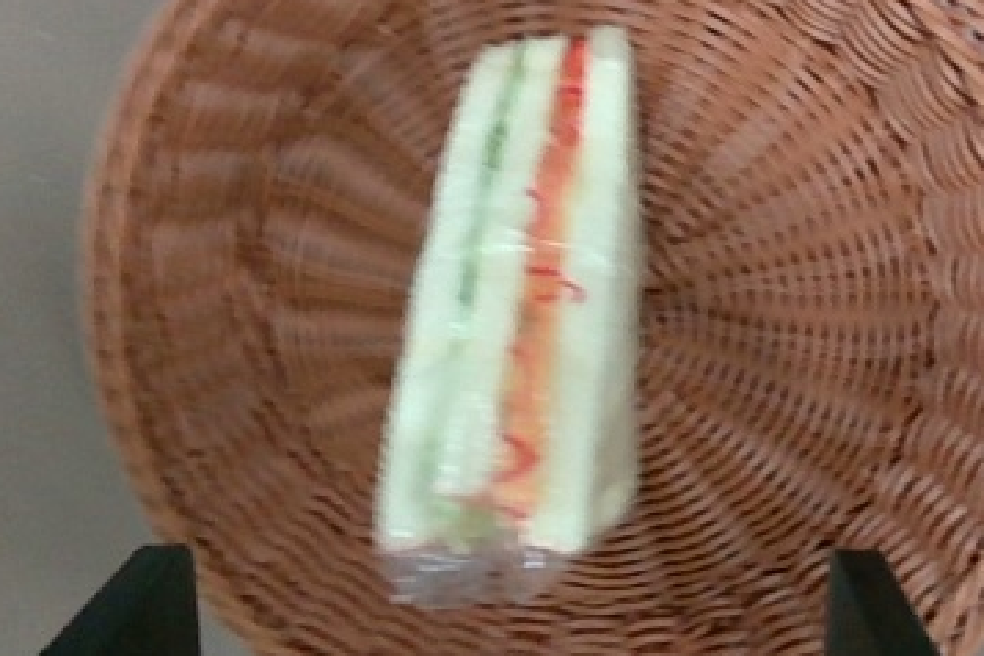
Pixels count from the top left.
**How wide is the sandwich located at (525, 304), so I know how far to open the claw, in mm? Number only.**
58

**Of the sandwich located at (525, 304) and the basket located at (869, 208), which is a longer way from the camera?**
basket

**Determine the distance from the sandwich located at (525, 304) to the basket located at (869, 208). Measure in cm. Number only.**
12

